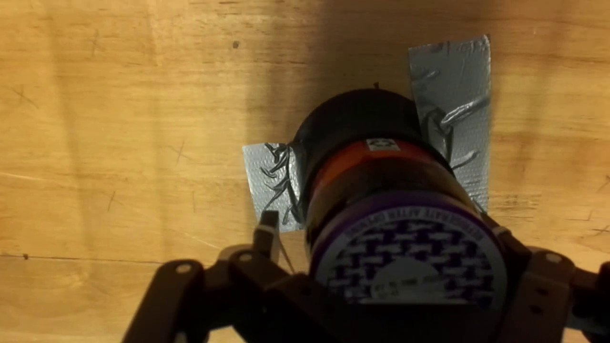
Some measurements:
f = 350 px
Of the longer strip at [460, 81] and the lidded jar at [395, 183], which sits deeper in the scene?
The longer strip.
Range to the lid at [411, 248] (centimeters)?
11.5 centimeters.
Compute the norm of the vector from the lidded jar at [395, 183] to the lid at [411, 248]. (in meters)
0.024 meters.
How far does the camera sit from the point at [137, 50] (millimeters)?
222 millimeters.
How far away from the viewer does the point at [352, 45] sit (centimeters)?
21.6 centimeters.
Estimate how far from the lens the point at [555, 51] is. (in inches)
8.3 inches.
